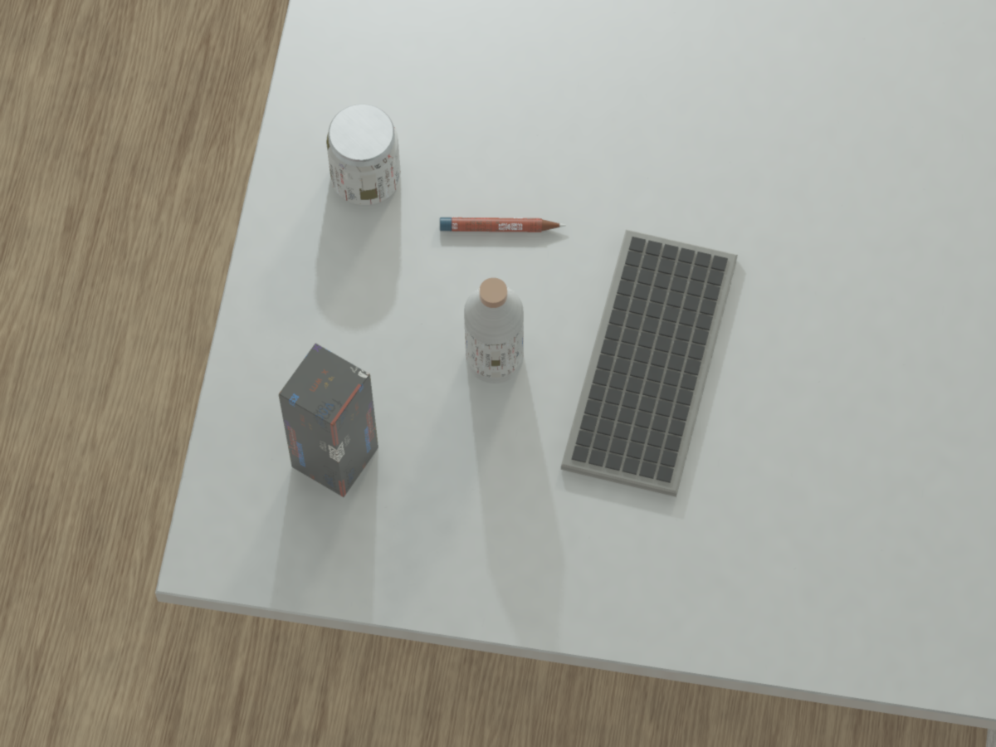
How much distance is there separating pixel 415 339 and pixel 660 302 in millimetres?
277

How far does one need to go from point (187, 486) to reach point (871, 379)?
76.4cm

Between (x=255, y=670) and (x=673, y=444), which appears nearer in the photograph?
(x=673, y=444)

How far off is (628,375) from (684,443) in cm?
10.1

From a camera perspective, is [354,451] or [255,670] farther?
[255,670]

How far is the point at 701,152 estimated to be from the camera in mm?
3374

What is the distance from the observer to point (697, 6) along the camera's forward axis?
3.456m

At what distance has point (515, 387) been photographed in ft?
10.667

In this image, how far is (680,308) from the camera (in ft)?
10.744

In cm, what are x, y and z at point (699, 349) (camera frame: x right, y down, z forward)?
(22.3, -2.7, 325.0)

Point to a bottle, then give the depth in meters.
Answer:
[494, 332], 3.143 meters

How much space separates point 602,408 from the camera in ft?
10.577

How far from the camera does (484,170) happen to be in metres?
3.366

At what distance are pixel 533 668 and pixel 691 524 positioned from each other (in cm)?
87.1

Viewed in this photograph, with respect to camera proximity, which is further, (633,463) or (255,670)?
(255,670)

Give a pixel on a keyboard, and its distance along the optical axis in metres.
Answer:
[650, 363], 3.247 metres

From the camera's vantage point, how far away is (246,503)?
3.195 meters

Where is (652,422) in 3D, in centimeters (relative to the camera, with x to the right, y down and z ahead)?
(17.0, 5.3, 321.7)

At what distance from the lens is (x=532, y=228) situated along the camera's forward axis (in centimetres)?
332.0
